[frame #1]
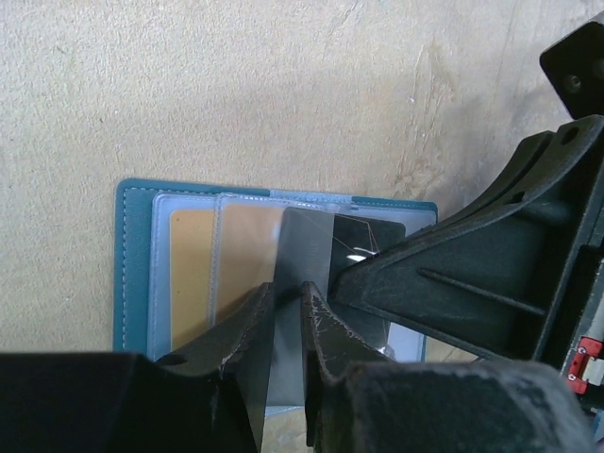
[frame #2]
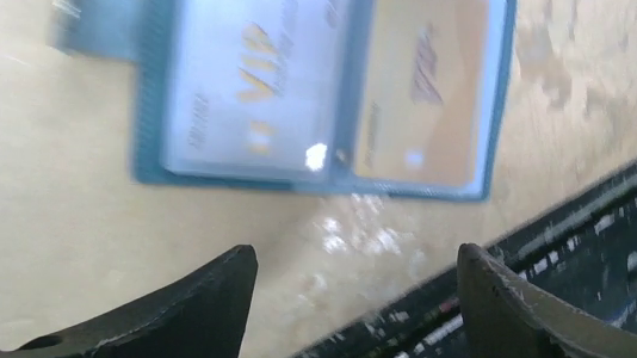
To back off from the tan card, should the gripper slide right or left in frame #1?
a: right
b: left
a
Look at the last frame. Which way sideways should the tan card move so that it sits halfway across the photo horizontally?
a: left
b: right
a
